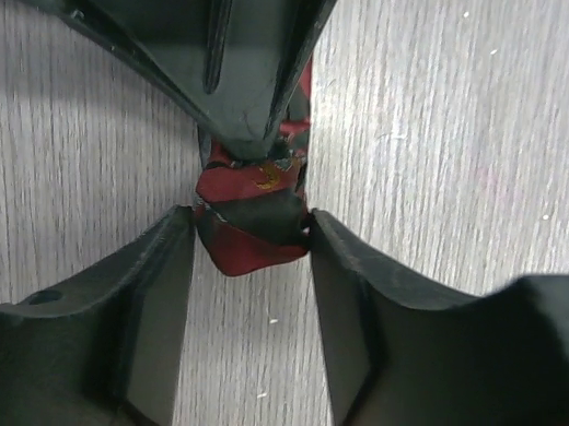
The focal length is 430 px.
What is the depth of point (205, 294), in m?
0.172
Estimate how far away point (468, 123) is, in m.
0.173
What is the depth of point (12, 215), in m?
0.160
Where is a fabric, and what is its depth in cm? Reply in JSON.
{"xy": [251, 212], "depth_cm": 13.5}
